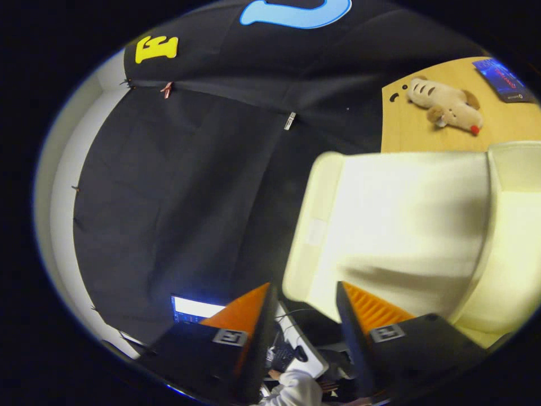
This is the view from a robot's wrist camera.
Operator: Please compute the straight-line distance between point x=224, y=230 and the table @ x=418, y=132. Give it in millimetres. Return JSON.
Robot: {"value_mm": 801}
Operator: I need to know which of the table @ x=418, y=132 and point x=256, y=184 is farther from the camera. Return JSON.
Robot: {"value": "point x=256, y=184"}
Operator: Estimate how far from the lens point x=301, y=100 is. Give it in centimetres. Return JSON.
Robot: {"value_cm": 74.9}
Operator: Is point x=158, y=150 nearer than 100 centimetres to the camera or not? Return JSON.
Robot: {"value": true}
